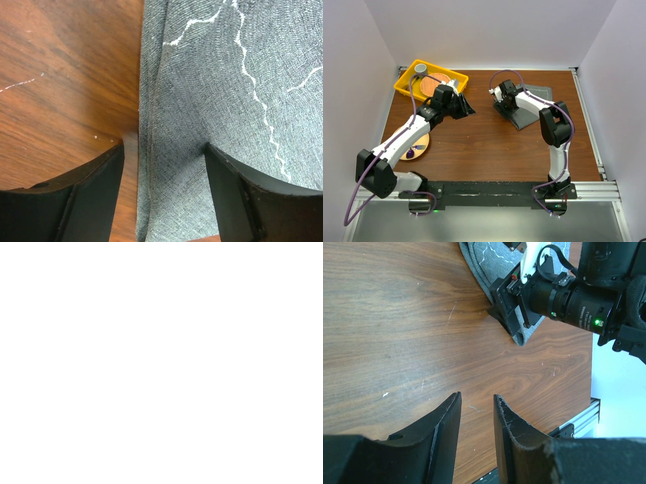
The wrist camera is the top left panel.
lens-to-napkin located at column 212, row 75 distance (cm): 11.6
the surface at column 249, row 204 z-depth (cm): 7.1
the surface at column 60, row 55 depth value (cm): 11.2
